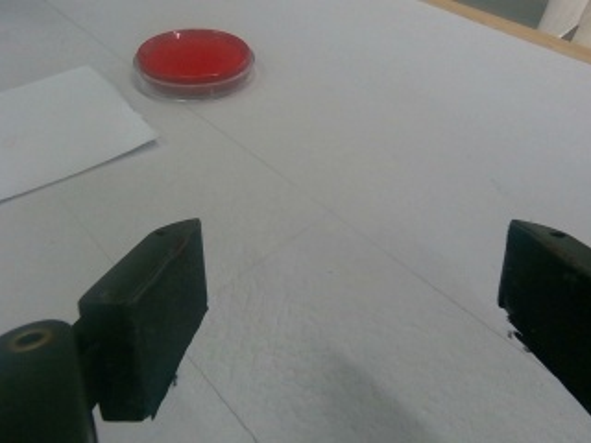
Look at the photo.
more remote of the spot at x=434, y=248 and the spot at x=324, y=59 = The spot at x=324, y=59
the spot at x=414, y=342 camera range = 15.1 cm
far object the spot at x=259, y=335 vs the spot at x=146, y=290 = The spot at x=259, y=335
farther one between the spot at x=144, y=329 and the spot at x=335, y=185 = The spot at x=335, y=185
